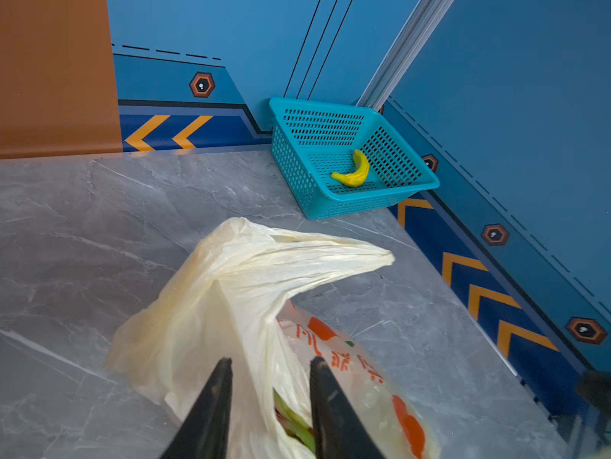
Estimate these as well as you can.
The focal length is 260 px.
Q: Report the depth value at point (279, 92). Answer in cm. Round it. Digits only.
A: 54
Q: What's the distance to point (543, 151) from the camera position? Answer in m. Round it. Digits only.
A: 0.52
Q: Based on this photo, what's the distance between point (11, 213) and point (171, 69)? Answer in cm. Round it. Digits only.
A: 29
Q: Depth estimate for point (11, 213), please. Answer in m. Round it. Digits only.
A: 0.28
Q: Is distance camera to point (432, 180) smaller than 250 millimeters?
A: no
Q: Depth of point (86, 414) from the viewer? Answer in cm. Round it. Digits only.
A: 23
